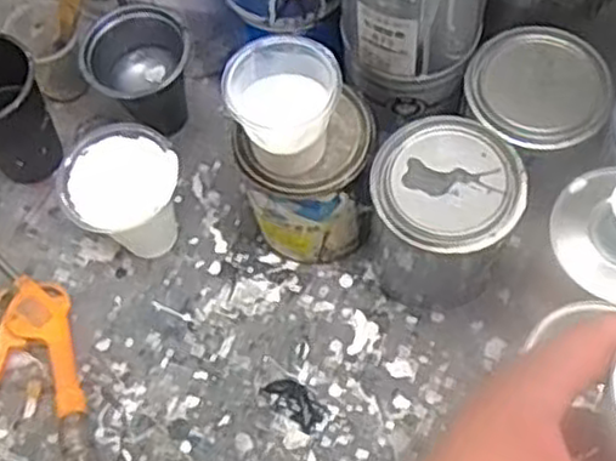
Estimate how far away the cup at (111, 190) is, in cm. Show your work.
Edge pixels: (137, 123), (137, 256)
Actual size: about 11.2 cm
Size in the image = 256 - 123 = 133 px
Focal length: about 840 px
Distance = focal length * actual size / size in the image = 840 * 11.2 / 133 = 70.7 cm
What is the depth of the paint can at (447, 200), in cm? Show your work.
Edge pixels: (445, 114), (445, 308)
Actual size: about 15.2 cm
Size in the image = 308 - 114 = 194 px
Distance = focal length * actual size / size in the image = 840 * 15.2 / 194 = 65.8 cm
